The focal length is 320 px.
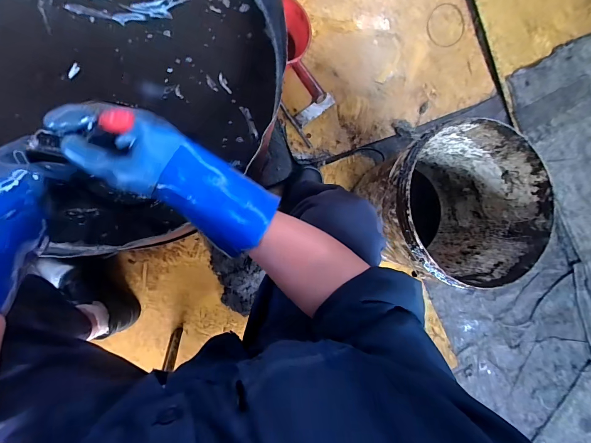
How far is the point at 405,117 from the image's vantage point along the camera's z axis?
848 mm

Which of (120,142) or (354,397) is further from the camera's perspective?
(120,142)

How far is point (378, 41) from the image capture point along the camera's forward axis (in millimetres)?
835

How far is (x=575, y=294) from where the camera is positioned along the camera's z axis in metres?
0.740

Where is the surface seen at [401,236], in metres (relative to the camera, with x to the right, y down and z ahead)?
(0.189, 0.026, 0.563)

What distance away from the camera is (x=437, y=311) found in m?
0.799

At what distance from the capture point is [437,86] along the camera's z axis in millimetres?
872

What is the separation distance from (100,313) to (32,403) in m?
0.268

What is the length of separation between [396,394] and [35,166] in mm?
409

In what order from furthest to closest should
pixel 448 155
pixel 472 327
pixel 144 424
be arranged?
pixel 472 327
pixel 448 155
pixel 144 424

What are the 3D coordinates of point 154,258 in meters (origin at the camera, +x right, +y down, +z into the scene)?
(-0.336, 0.088, 0.761)

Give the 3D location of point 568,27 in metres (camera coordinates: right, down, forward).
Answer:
(0.783, -0.556, 0.912)

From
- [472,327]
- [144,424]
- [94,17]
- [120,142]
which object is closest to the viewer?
[144,424]

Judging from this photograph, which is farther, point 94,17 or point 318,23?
point 318,23

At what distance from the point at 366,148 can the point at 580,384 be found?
2.448 ft

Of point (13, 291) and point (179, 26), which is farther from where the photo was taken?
point (179, 26)

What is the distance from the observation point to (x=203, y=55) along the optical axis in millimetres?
503

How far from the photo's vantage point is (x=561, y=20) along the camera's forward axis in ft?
2.984

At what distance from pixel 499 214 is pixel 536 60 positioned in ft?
1.783

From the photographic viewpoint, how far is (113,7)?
48.5cm

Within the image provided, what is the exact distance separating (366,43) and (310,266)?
747 mm

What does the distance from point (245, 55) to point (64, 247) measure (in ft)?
1.315

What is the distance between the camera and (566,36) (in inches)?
35.82
